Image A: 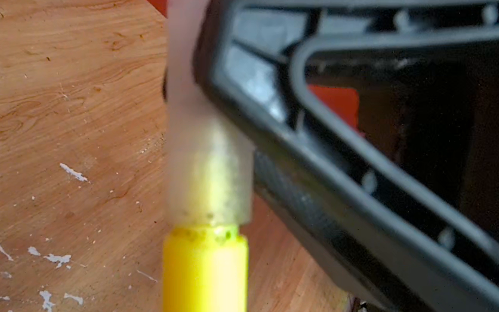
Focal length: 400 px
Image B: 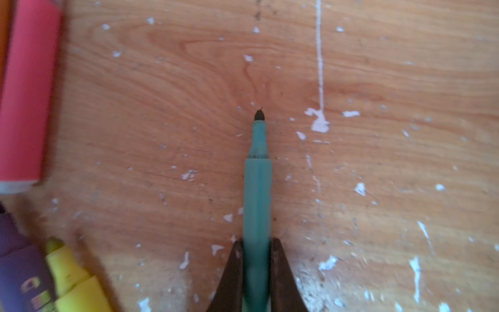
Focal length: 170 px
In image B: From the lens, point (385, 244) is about 10 cm away.
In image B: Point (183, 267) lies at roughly 10 cm from the camera.
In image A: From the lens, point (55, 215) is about 32 cm away.
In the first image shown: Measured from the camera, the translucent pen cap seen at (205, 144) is 6 cm away.
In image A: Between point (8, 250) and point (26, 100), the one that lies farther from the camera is point (26, 100).
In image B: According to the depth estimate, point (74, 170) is 10 cm from the camera.
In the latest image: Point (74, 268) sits 9 cm from the camera.
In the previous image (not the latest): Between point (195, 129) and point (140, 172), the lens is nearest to point (195, 129).
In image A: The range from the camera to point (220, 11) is 6 cm.
